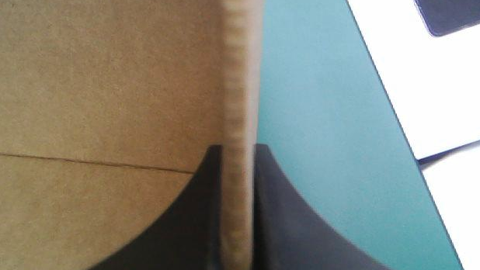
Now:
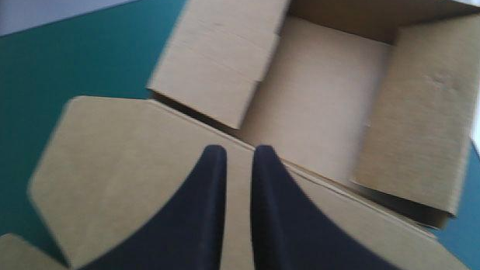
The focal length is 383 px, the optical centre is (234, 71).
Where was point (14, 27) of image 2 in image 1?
out of view
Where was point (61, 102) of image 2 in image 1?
out of view
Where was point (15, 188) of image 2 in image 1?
out of view
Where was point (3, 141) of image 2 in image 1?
out of view
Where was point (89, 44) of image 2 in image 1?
out of view
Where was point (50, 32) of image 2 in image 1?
out of view
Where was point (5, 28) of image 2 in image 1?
out of view
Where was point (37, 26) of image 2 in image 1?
out of view
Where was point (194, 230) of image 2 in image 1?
on the gripper
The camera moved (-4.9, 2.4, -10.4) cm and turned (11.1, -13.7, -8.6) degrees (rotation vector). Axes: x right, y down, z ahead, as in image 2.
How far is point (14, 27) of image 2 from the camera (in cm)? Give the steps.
Match in image 1: out of view, so can't triangulate
Depth ~ 64.4 cm
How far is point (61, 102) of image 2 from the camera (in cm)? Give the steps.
Match in image 1: out of view, so can't triangulate
Depth ~ 55.2 cm
